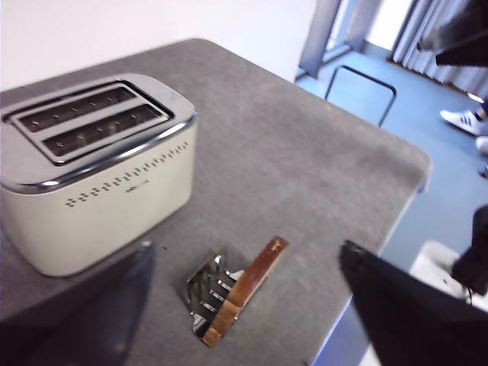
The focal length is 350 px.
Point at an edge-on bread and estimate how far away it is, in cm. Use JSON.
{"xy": [255, 275], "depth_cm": 35.2}
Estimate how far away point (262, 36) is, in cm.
143.5
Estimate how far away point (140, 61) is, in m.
0.92
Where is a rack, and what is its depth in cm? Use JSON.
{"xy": [207, 293], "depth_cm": 47.7}
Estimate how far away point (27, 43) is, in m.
0.72
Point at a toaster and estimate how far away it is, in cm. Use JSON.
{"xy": [100, 191], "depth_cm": 38.6}
